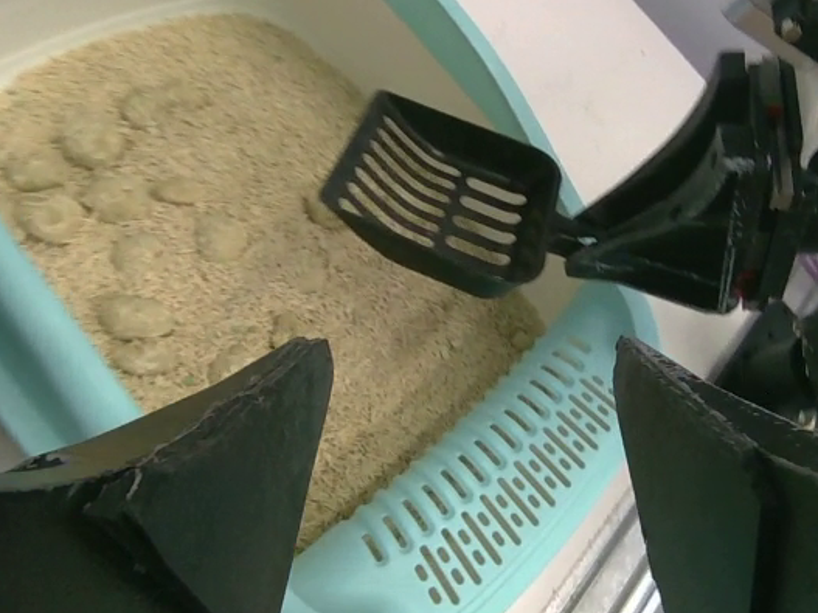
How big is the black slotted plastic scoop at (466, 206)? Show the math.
Physical size ≈ 12.0 cm
Endpoints: (342, 156), (552, 241)
Apparent size = √((552 − 342)² + (241 − 156)²) = 227 px
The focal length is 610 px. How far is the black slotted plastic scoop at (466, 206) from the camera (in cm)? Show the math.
Depth = focal length × physical size / apparent size = 610 × 12.0 / 227 = 32.2 cm
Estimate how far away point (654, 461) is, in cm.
11.5
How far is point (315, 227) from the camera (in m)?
0.427
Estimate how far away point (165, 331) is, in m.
0.359
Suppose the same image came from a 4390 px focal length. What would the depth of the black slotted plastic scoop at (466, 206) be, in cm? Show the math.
Depth = focal length × physical size / apparent size = 4390 × 12.0 / 227 = 232.1 cm
